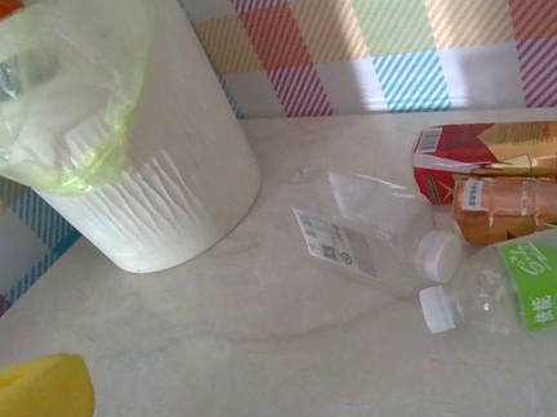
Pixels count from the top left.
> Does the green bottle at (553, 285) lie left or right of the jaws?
Right
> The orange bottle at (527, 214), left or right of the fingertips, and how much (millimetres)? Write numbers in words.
Right by one hundred forty-three millimetres
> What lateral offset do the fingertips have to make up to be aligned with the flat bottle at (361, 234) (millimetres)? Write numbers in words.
Right by nineteen millimetres
